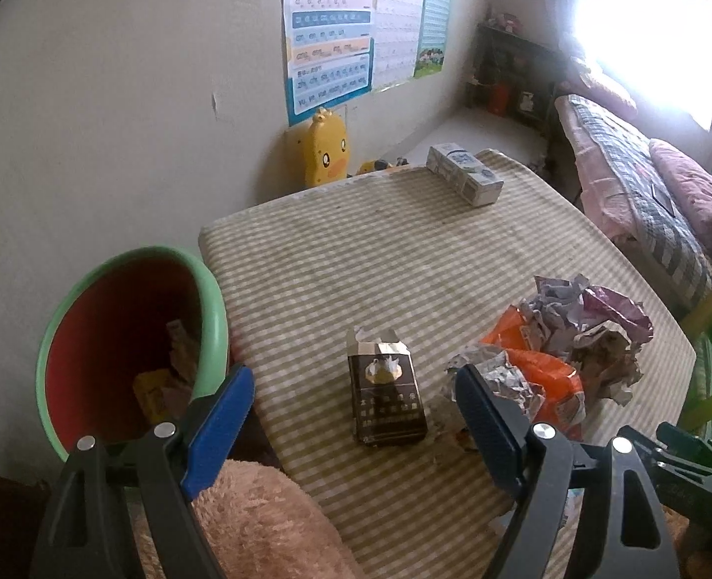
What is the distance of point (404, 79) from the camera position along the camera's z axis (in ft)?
3.24

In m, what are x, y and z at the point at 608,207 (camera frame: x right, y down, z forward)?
(0.498, -0.161, 0.433)

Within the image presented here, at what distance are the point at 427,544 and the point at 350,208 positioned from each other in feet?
1.14

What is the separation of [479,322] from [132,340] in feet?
1.32

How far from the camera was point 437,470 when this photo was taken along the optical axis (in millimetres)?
189

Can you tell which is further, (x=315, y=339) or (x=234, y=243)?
(x=234, y=243)

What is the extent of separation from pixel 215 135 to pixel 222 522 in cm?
57.7

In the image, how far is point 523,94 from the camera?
5.693 feet

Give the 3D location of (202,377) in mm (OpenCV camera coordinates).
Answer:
(-102, 59, 179)

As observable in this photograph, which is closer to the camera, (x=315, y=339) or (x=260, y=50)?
(x=315, y=339)

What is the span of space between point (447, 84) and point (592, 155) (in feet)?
3.75

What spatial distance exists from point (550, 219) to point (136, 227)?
66.2 centimetres

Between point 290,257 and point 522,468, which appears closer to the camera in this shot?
point 522,468

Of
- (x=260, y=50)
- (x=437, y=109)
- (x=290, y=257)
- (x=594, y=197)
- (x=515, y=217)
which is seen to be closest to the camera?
(x=290, y=257)

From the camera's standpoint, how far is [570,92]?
1.35m

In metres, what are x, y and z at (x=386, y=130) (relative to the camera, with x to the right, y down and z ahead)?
(0.120, -0.621, 1.078)

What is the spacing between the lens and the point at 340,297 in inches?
11.03

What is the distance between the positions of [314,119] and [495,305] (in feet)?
1.91

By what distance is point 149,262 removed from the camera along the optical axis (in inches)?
10.25

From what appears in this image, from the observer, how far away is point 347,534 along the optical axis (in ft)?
0.52

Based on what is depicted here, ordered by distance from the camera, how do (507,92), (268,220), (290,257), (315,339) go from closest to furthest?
(315,339) → (290,257) → (268,220) → (507,92)

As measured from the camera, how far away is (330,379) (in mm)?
231

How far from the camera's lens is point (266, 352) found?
0.792 feet
